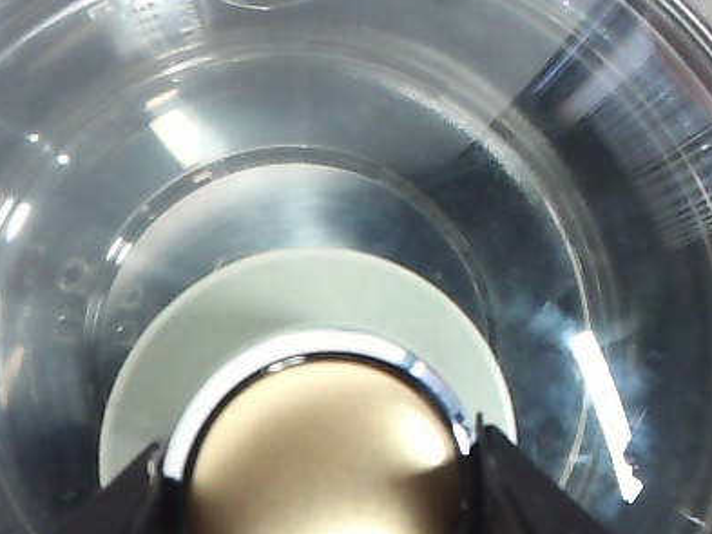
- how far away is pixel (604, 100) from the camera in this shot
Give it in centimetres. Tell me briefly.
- In this image, the depth of pixel (604, 100) is roughly 19.8 cm.
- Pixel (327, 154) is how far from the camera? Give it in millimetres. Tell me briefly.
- The z-distance from the camera to pixel (327, 154) is 280 mm.
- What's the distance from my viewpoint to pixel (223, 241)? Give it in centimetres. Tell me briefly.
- From the viewpoint of this photo, pixel (223, 241) is 27.7 cm away.
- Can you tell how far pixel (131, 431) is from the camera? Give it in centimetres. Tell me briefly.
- In camera coordinates, pixel (131, 431) has a depth of 13.8 cm.
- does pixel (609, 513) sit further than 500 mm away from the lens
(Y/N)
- N
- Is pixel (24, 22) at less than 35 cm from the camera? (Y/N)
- Y
